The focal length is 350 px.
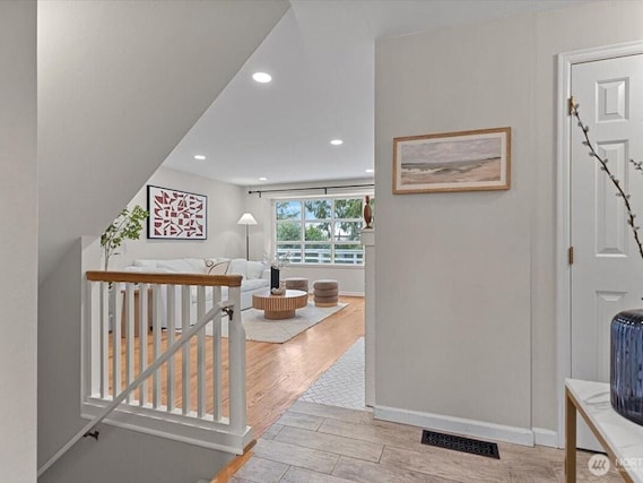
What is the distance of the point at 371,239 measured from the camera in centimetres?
226

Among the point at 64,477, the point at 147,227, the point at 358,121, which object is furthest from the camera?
the point at 147,227

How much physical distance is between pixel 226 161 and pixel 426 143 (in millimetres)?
4190

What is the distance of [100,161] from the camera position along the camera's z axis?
207cm

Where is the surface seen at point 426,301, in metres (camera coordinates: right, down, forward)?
(0.61, 0.35, 2.03)

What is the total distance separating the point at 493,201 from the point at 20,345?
1969mm

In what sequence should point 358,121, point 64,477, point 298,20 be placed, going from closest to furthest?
point 298,20 → point 64,477 → point 358,121

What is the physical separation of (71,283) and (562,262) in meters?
3.05

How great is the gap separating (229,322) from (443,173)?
1456 millimetres

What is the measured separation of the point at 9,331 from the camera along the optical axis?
72 centimetres

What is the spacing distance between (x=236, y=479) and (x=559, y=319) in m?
1.76

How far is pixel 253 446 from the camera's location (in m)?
1.91

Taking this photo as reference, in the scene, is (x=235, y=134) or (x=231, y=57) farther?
(x=235, y=134)

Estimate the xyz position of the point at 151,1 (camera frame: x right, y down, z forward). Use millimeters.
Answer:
(-730, -1036, 1562)

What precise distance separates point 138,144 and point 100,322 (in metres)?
1.34

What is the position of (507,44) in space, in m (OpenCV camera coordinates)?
(1.00, -1.05, 1.85)

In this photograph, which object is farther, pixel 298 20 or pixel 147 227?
pixel 147 227

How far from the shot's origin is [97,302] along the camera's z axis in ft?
8.42

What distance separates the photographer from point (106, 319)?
2.53m

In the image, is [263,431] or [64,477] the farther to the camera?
[64,477]

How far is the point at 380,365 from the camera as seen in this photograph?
2.14m

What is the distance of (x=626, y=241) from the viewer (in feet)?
5.49

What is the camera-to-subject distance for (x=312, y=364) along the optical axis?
10.4 feet
